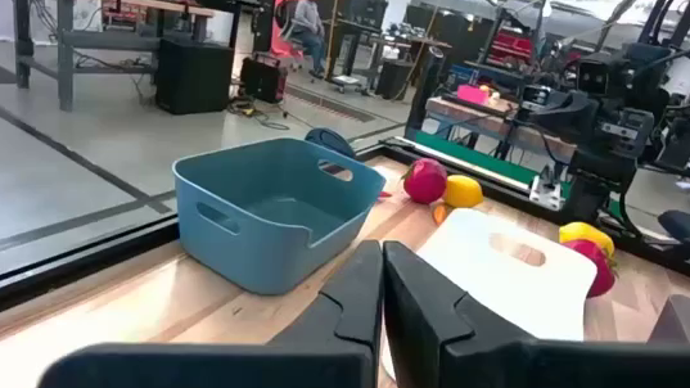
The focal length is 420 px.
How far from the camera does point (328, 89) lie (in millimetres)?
4975

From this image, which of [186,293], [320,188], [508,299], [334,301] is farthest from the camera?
[320,188]

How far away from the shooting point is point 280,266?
0.34 m

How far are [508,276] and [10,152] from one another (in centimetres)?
279.9

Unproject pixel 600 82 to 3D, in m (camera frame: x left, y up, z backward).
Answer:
(-0.332, 0.145, -0.534)

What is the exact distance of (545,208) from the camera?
70.2 centimetres

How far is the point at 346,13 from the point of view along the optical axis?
455.2 centimetres

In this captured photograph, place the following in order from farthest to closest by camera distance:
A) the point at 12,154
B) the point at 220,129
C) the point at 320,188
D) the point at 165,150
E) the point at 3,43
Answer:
the point at 3,43
the point at 220,129
the point at 165,150
the point at 12,154
the point at 320,188

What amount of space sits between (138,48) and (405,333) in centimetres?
394.3

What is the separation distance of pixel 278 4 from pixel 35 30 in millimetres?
2182

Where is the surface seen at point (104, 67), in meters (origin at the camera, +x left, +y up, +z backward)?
(2.024, 1.066, -3.477)

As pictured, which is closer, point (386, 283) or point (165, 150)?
point (386, 283)

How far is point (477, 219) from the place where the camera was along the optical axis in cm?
42.3

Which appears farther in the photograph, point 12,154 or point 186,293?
point 12,154

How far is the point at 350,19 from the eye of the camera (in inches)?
179.81

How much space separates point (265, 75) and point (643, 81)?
4.18 m

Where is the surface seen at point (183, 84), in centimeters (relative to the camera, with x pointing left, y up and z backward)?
(136.9, 92.9, -350.4)

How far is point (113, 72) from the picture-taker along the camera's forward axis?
3.52m

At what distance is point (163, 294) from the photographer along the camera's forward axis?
1.078 feet

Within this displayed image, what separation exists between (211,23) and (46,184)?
2356mm

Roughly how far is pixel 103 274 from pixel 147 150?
272.4 cm

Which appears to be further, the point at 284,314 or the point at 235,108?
the point at 235,108

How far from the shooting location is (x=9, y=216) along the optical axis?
5.933 feet
